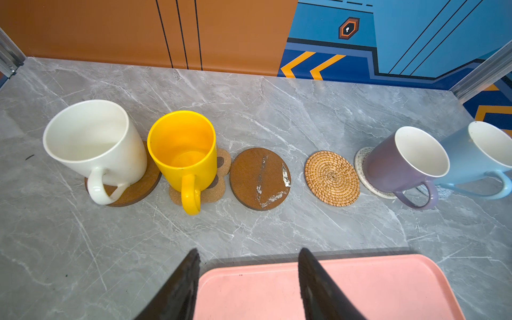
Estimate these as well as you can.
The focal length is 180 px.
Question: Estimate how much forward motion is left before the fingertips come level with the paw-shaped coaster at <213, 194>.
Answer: 178 millimetres

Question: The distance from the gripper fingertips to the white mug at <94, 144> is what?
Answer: 275 millimetres

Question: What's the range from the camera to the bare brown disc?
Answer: 313 millimetres

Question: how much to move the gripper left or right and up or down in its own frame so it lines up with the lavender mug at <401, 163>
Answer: 237 millimetres right, then 45 millimetres down

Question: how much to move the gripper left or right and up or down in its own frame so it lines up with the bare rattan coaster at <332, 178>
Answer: 161 millimetres right, then 99 millimetres down

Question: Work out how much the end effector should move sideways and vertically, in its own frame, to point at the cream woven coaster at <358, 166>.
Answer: 224 millimetres right, then 90 millimetres down

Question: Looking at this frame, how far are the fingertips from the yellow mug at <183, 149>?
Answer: 242 millimetres

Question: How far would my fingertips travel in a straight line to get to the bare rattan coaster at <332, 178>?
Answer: 294 millimetres

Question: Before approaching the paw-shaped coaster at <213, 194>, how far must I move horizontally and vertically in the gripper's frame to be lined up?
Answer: 56 millimetres left, then 96 millimetres down

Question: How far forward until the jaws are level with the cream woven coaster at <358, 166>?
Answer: 252 millimetres

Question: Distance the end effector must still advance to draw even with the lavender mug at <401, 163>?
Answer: 178 millimetres

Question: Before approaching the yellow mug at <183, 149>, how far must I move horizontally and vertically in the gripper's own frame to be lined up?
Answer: 107 millimetres left, then 37 millimetres down

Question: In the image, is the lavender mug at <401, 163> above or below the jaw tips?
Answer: above

